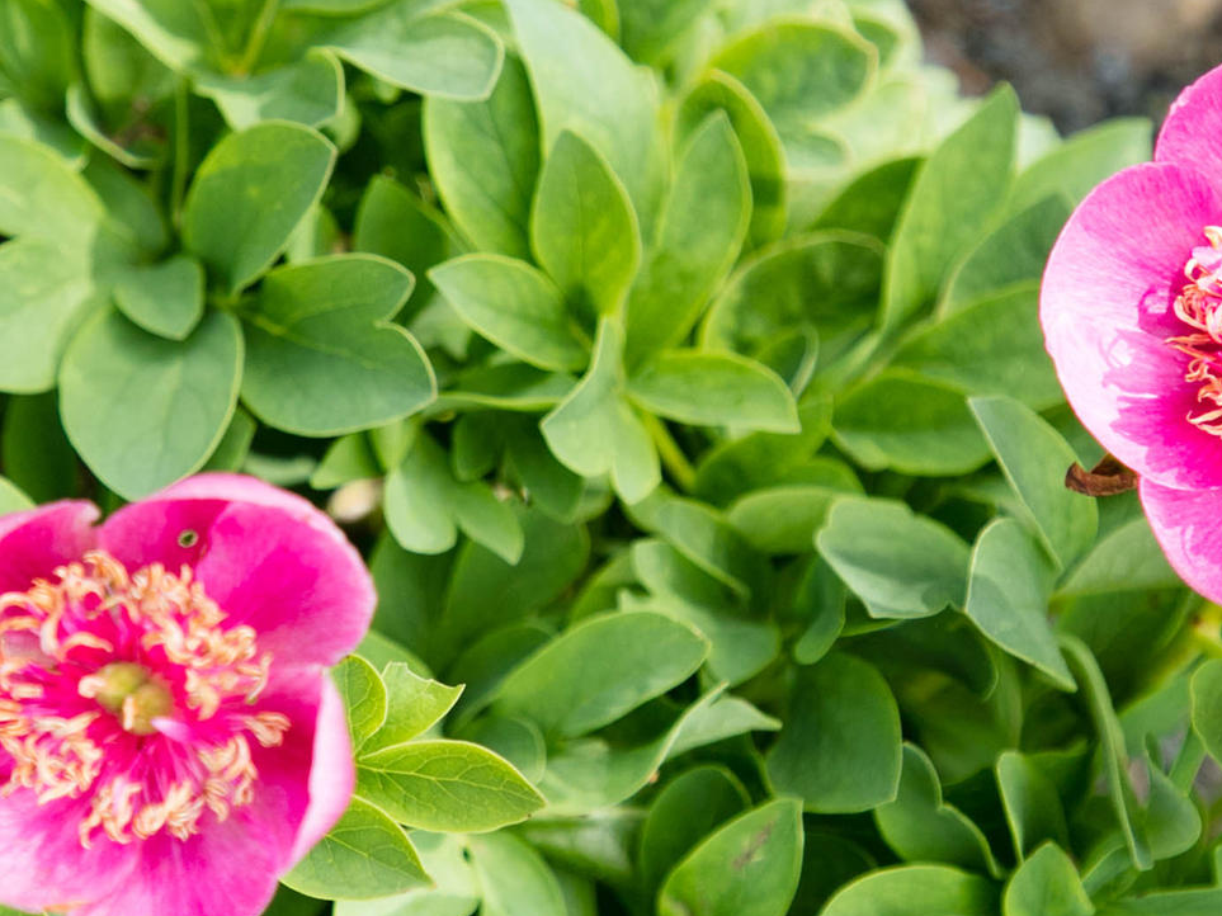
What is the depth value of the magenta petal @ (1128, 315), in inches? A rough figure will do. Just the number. 18
